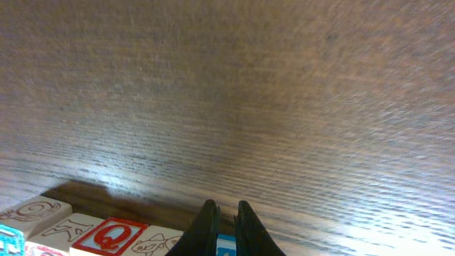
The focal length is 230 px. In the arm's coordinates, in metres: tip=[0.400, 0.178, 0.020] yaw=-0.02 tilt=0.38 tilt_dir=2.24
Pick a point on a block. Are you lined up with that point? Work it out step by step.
Block: pixel (52, 242)
Spot straight below the gripper: (238, 185)
Offset right in the picture ≈ -0.097 m
Offset up in the picture ≈ -0.032 m
Picture right, in the arm's axes = (cos(yaw), sin(yaw)) = (cos(-0.02), sin(-0.02)) = (1.000, -0.020)
Picture up, in the arm's axes = (-sin(yaw), cos(yaw)) = (0.020, 1.000)
Move = offset right * picture right + offset up * picture up = -0.097 * (1.000, -0.020) + (-0.032) * (0.020, 1.000) = (-0.098, -0.030) m
Goal = tip + move = (0.400, 0.178) + (-0.098, -0.030) = (0.302, 0.148) m
Distance to move = sqrt((-0.098)^2 + (-0.030)^2) = 0.102 m
Lined up (within 0.02 m)? 0.102 >= 0.02, so no
